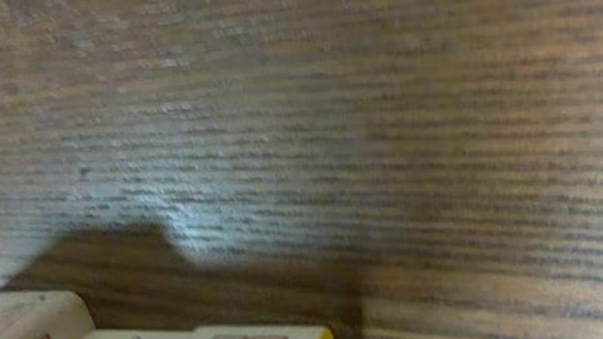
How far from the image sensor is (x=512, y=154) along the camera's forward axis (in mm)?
80

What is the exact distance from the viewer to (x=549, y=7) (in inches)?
2.82

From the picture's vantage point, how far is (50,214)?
0.124 metres

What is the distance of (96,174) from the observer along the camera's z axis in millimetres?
115

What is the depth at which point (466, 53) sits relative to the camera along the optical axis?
0.078 metres

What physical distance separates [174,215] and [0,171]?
4.5 cm

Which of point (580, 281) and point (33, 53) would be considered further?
point (33, 53)

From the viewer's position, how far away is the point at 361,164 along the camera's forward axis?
90 mm

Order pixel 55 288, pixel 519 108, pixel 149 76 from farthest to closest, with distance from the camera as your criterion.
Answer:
pixel 55 288 > pixel 149 76 > pixel 519 108

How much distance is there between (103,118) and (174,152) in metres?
0.017

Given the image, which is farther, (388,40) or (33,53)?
(33,53)

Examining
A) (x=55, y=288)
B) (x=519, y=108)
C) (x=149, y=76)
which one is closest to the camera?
(x=519, y=108)

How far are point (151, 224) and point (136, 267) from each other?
1.2 cm

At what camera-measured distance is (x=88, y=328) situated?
12.8 cm

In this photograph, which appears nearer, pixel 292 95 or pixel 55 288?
pixel 292 95

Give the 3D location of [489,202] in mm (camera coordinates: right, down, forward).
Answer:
(30, 5, 84)

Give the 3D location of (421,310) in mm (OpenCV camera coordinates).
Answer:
(22, 25, 95)

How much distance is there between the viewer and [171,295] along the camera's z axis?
11.8 centimetres

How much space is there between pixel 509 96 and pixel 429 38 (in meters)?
0.015

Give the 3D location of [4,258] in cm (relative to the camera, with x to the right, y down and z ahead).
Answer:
(-7.2, 2.2, 13.6)

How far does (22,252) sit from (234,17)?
0.269 feet

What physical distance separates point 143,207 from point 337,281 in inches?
1.69

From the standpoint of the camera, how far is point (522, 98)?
77 mm
